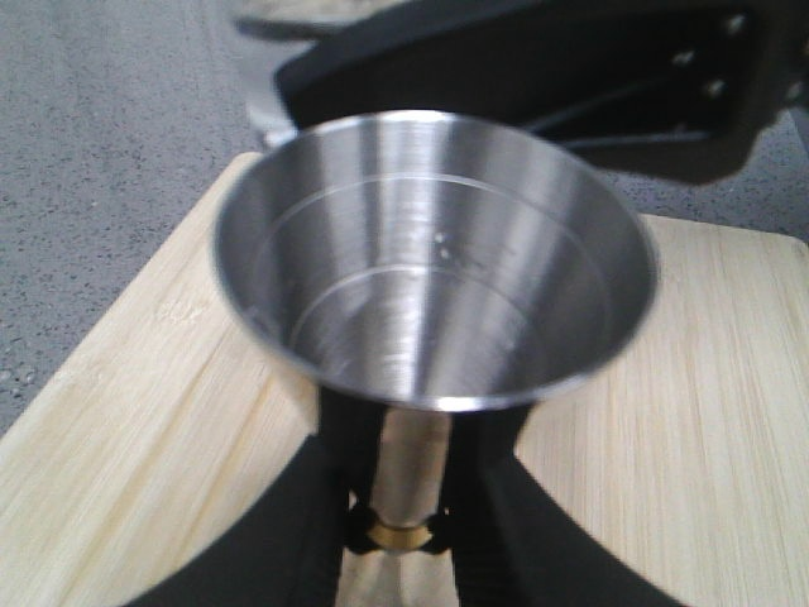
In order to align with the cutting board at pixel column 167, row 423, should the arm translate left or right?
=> Left
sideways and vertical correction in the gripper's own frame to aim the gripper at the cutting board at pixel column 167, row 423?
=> Left by 7.5 centimeters, then down by 4.3 centimeters
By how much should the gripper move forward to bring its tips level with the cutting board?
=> 7.7 centimeters
